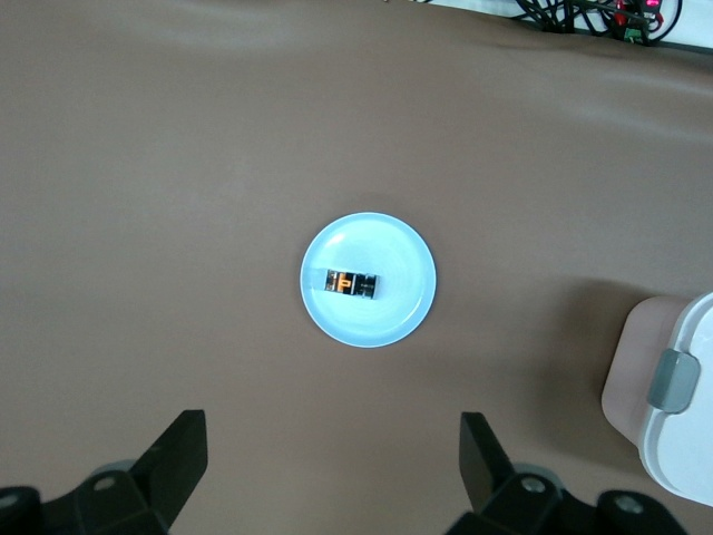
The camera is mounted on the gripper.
How far must the fingertips go to be at the blue plate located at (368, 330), in millimetres? -> 446 millimeters
how far ahead of the gripper tips is the orange switch along its axis
Give it in millimetres. -> 413 millimeters
